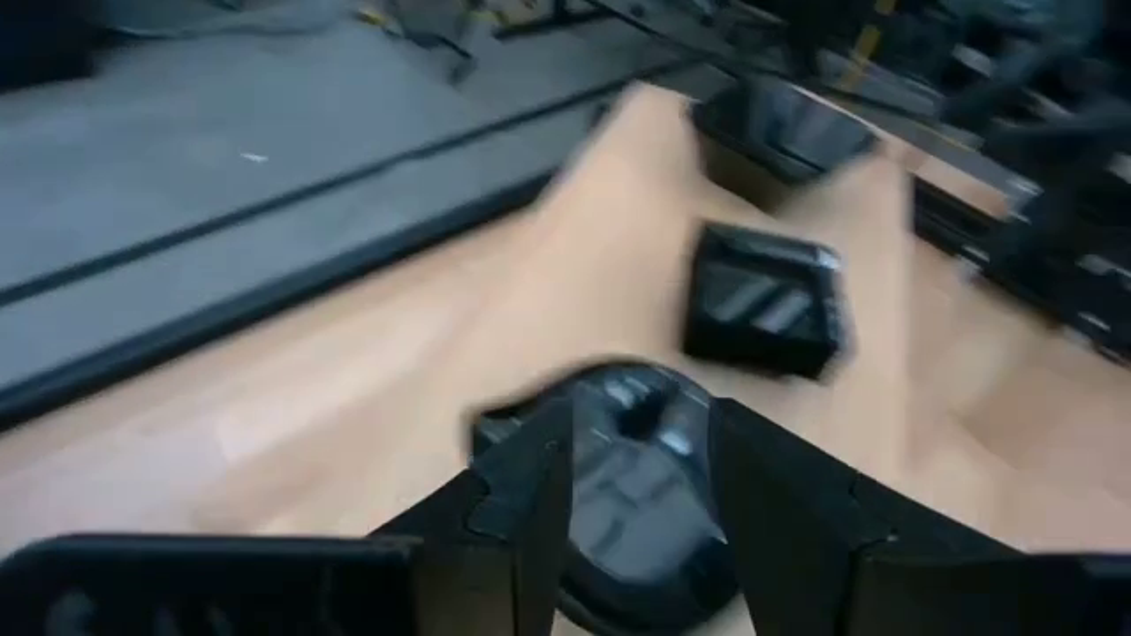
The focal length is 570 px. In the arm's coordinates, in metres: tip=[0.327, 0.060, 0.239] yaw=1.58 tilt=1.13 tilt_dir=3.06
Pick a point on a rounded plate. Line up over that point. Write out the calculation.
Rounded plate: at (638, 513)
Going straight down, the gripper lands at: (559, 572)
Error right in the image ≈ 0.023 m
Error up in the image ≈ 0.018 m
Image right, in the arm's axes = (cos(yaw), sin(yaw)) = (cos(1.58), sin(1.58)) = (-0.009, 1.000)
Image up, in the arm's axes = (-sin(yaw), cos(yaw)) = (-1.000, -0.009)
Move = error right × image right + error up × image up = 0.023 × (-0.009, 1.000) + 0.018 × (-1.000, -0.009) = (-0.018, 0.023) m
Target = tip + move = (0.327, 0.060) + (-0.018, 0.023) = (0.309, 0.083) m
Length of the move = √((-0.018)² + 0.023²) = 0.029 m
Lined up before the move (within 0.02 m)? 0.029 ≥ 0.02, so no
